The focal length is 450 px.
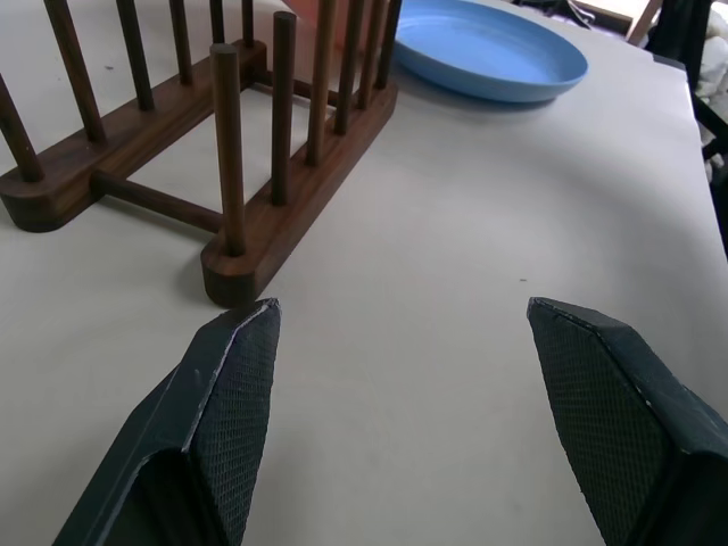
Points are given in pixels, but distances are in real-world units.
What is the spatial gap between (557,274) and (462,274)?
0.055 m

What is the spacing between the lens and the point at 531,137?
0.344m

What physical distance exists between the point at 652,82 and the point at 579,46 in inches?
3.76

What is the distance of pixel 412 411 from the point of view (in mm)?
167

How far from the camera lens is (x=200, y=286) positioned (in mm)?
194

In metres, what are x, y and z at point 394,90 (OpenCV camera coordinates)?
(0.021, -0.130, 0.315)

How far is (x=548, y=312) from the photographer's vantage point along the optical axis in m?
0.095

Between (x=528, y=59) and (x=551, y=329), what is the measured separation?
1.447 feet

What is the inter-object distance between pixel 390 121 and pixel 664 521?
303 millimetres

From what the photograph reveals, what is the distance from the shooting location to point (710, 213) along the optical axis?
0.311m

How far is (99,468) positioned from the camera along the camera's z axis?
57 millimetres

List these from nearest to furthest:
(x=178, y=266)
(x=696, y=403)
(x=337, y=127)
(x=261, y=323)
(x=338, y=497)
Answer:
(x=696, y=403) → (x=261, y=323) → (x=338, y=497) → (x=178, y=266) → (x=337, y=127)

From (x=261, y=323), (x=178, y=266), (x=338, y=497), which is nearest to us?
(x=261, y=323)

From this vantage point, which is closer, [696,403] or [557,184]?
[696,403]

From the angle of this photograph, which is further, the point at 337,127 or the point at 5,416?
the point at 337,127

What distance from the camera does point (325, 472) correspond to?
145 millimetres

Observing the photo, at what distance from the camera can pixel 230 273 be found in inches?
7.06

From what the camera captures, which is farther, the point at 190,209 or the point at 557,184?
the point at 557,184

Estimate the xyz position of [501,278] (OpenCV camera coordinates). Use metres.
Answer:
(0.069, 0.002, 0.228)

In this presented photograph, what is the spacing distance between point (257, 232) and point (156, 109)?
0.121 meters

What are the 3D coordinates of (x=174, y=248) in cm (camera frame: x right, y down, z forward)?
(-8.8, -1.2, 20.7)

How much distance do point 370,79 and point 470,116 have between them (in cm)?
10.7

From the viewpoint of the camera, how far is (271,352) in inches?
3.94
